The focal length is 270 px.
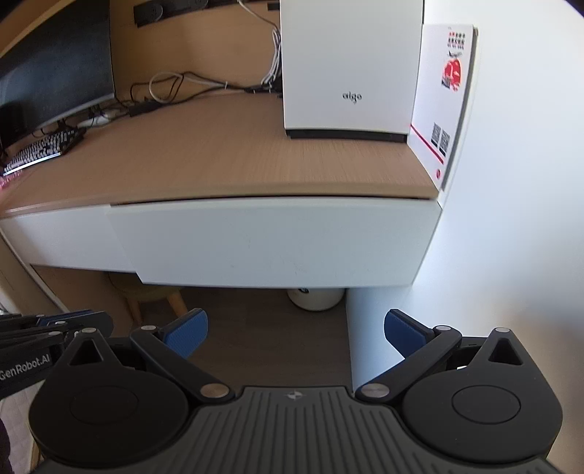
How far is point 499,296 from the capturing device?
0.23m

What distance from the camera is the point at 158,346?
0.239 ft

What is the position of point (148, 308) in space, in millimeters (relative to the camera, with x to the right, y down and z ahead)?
(-677, 301, 1090)

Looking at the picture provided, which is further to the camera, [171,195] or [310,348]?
[310,348]

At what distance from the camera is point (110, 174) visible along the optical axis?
15.76 inches

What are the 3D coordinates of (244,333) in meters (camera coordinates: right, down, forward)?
(-0.205, 0.368, 1.049)

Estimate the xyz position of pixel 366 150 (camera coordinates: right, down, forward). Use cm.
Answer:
(11.8, -15.2, 41.4)

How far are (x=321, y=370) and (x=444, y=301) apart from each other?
719 millimetres

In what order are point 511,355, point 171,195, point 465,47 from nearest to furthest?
point 511,355 → point 465,47 → point 171,195

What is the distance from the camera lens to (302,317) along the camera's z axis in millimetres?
1103

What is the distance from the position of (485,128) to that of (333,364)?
94.1 centimetres

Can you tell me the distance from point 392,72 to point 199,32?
0.63 metres

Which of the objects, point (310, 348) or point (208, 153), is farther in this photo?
point (310, 348)

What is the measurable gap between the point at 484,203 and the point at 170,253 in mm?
474

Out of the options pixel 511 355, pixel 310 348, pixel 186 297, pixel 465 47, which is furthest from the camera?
pixel 186 297

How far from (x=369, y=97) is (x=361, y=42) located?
3.86 inches

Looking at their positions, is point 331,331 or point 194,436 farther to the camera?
point 331,331

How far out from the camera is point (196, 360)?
96.2cm

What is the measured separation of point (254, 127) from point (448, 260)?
0.42 metres

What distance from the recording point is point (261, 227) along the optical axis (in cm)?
39.7

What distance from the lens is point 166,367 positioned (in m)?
0.06

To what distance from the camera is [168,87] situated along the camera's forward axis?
71.6 centimetres

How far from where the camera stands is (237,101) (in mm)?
676
